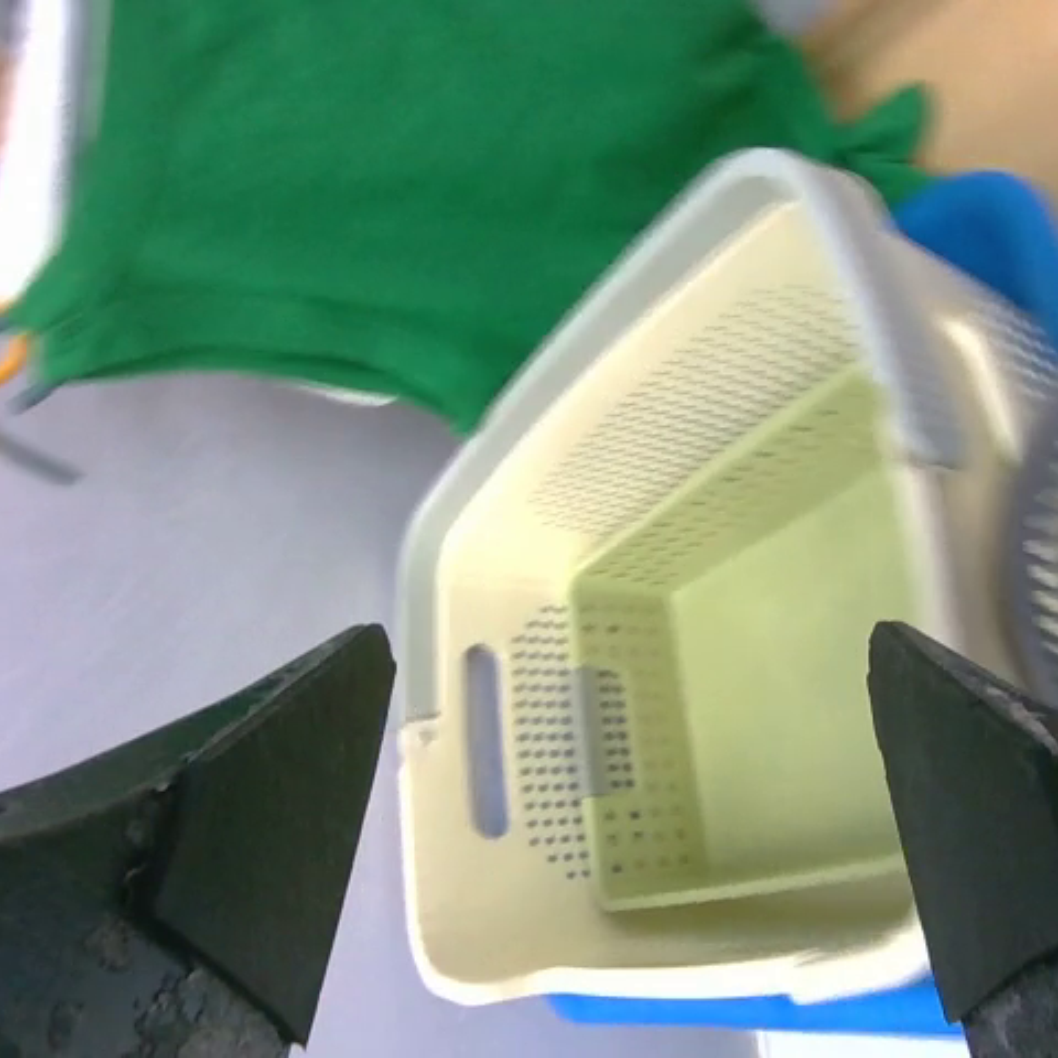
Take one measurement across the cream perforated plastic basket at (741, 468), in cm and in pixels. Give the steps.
Actual size ≈ 30.3 cm
Edges: (679, 994), (739, 155)
Apparent size = √((739 - 679)² + (994 - 155)²) = 841 px
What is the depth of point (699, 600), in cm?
59.2
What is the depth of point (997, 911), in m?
0.097
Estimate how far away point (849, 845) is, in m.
0.475
